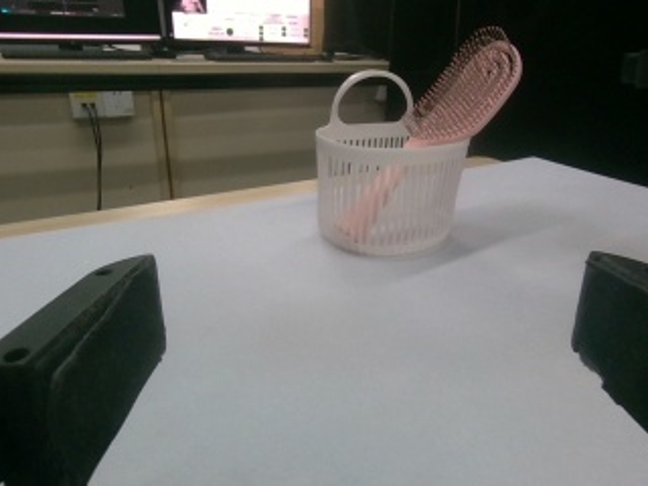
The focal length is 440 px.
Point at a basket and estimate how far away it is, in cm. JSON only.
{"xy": [387, 185], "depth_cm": 33.7}
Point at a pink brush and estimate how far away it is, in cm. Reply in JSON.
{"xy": [462, 102], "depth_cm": 36.9}
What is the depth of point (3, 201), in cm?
125.9
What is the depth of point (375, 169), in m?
0.33
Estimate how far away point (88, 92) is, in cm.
124.9
